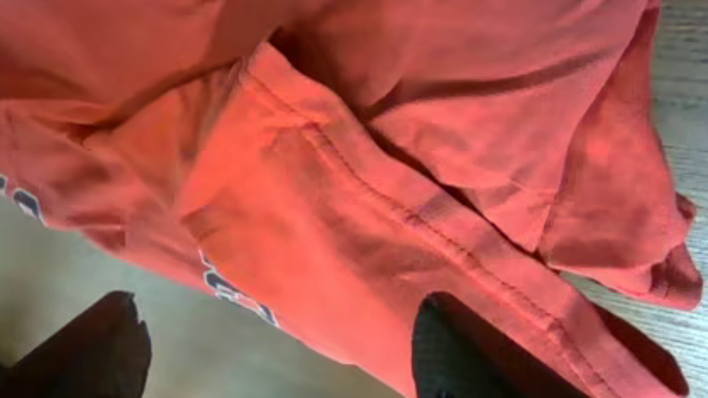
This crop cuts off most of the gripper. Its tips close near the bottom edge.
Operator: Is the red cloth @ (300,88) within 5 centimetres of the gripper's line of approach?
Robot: Yes
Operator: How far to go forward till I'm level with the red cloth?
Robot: 9.5 centimetres
